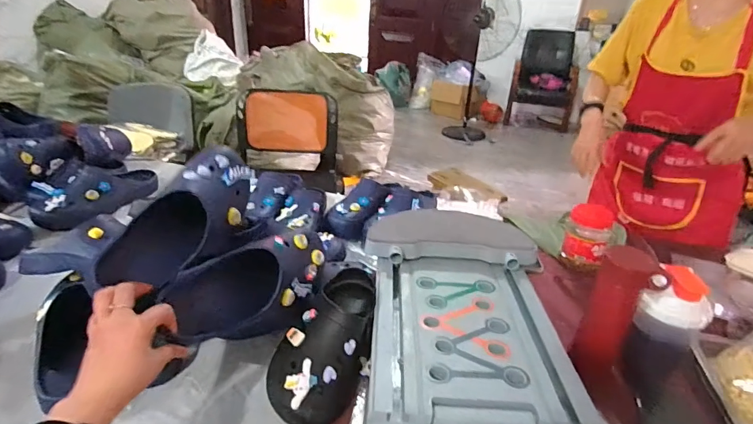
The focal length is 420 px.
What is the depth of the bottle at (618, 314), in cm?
64.9
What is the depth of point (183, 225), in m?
0.54
